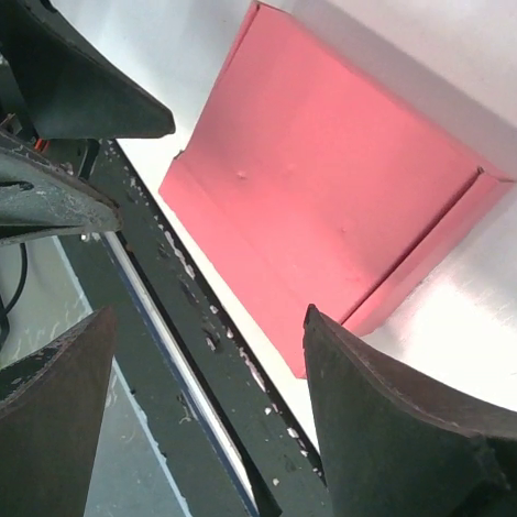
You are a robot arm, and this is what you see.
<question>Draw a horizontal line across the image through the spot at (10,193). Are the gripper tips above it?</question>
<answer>No</answer>
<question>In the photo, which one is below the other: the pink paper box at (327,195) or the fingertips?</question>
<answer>The fingertips</answer>
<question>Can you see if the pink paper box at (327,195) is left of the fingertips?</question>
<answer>No</answer>
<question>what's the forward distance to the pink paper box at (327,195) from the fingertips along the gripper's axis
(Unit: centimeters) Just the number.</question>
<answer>5.5</answer>
